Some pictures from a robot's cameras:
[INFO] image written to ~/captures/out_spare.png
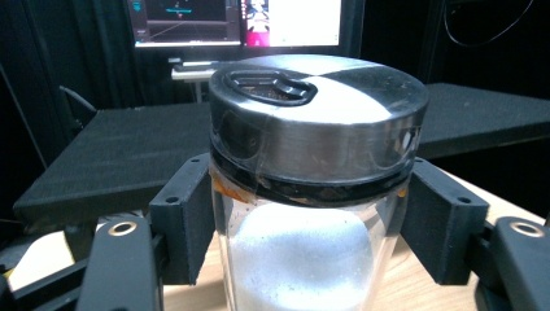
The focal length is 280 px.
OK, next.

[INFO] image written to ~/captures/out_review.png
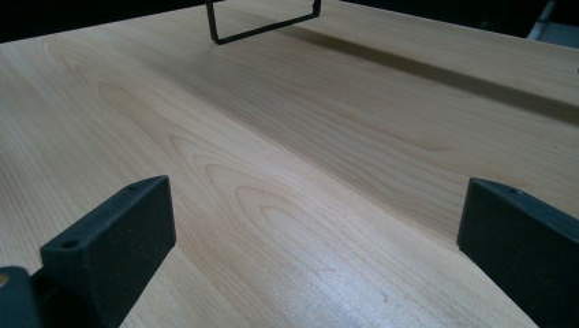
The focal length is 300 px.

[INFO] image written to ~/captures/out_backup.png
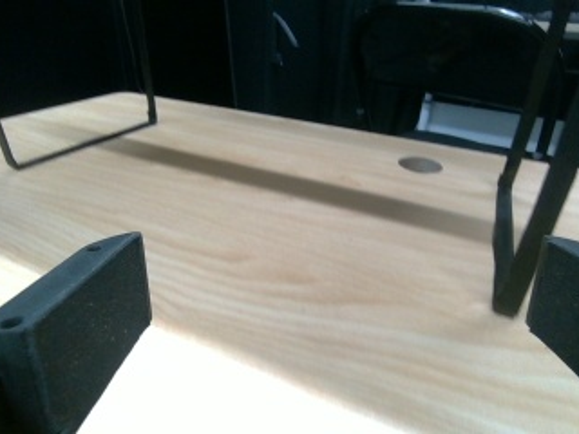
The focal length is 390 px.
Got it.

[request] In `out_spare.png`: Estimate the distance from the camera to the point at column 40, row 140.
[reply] I'd estimate 109.6 centimetres.
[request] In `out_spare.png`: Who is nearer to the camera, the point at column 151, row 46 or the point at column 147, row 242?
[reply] Closer: the point at column 147, row 242
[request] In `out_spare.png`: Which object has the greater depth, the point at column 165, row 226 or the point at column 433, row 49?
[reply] The point at column 433, row 49 lies farther out.
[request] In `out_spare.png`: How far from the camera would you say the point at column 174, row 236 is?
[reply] Somewhere near 7.1 centimetres.
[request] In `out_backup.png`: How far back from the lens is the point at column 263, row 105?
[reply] About 170.4 centimetres from the camera.
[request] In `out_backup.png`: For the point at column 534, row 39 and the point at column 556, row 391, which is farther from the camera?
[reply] the point at column 534, row 39
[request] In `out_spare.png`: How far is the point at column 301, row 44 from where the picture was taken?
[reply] The depth is 202.0 centimetres.
